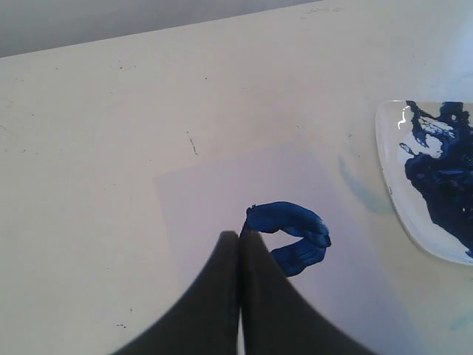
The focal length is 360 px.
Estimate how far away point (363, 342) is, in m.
0.356
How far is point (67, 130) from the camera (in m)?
0.513
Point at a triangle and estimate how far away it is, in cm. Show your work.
Position in the image: (296, 218)
Edges: (261, 205), (318, 262)
Span in the image = √((318 − 261)² + (262 − 205)²) = 81 px
Real span ≈ 9.2 cm
Depth = focal length × real span / span in the image = 360 × 9.2 / 81 = 40.9 cm
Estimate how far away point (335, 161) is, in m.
0.491
